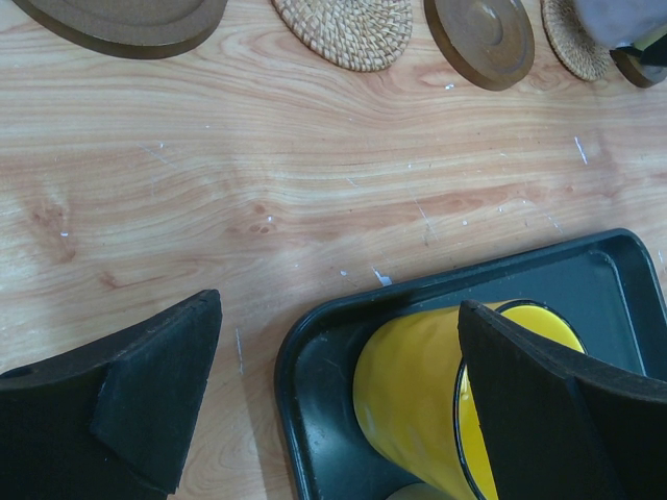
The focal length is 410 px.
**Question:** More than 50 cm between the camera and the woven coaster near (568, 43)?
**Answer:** no

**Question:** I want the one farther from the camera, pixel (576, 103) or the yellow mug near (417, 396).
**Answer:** pixel (576, 103)

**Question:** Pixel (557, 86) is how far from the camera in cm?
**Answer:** 36.5 cm

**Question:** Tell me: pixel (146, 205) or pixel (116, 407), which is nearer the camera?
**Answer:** pixel (116, 407)

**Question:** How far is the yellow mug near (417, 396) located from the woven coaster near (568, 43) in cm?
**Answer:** 37.6 cm

